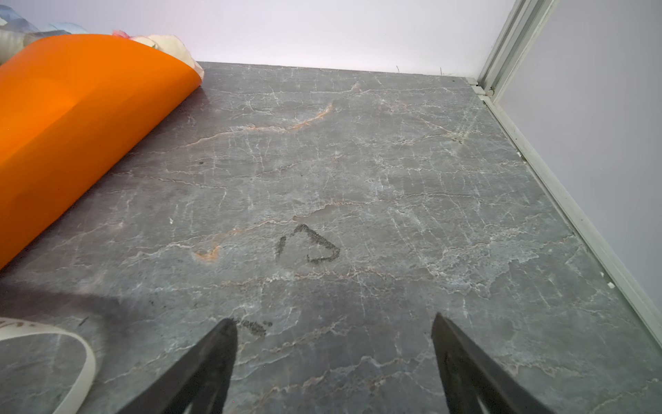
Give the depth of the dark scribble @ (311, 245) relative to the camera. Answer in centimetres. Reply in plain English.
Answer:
From where the picture was taken, the dark scribble @ (311, 245) is about 18.5 centimeters away.
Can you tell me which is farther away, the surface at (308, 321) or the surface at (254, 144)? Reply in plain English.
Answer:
Measured from the camera, the farther of the surface at (308, 321) and the surface at (254, 144) is the surface at (254, 144).
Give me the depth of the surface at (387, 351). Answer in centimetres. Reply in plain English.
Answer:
Along the camera's viewing axis, the surface at (387, 351) is 14.5 centimeters out.
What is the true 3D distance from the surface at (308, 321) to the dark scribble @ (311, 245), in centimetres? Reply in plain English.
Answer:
Taking depth into account, the surface at (308, 321) and the dark scribble @ (311, 245) are 5.2 centimeters apart.
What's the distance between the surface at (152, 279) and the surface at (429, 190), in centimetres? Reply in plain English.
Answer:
As the crow flies, the surface at (152, 279) to the surface at (429, 190) is 23.7 centimeters.
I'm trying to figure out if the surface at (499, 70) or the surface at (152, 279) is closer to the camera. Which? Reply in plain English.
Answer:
Between the surface at (499, 70) and the surface at (152, 279), the one that comes first in depth is the surface at (152, 279).
